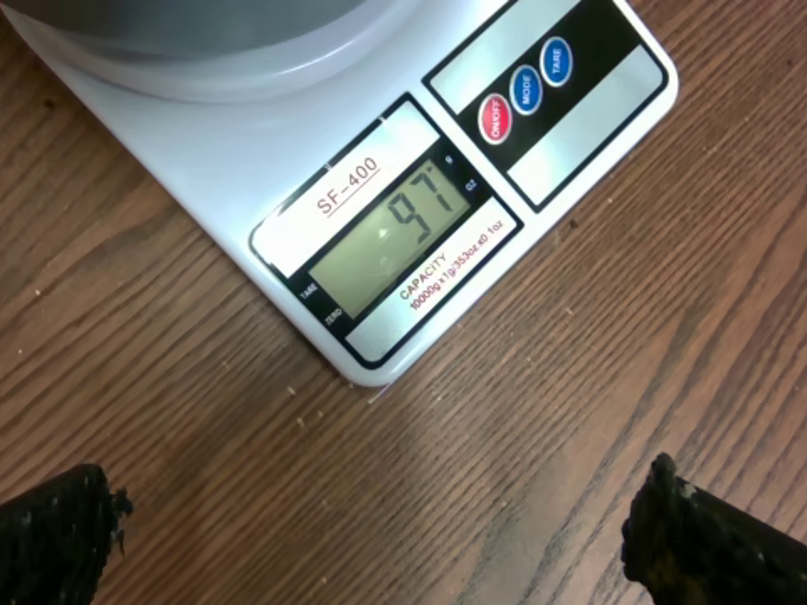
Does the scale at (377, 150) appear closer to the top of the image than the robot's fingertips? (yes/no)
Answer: Yes
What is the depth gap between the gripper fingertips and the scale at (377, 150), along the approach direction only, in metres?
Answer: 0.099 metres
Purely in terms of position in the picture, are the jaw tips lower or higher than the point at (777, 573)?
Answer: Higher
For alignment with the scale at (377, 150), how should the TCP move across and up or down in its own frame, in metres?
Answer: 0.001 metres left, 0.041 metres up
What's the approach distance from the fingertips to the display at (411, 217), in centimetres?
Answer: 9.2 centimetres
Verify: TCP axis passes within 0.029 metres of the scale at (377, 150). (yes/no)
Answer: No
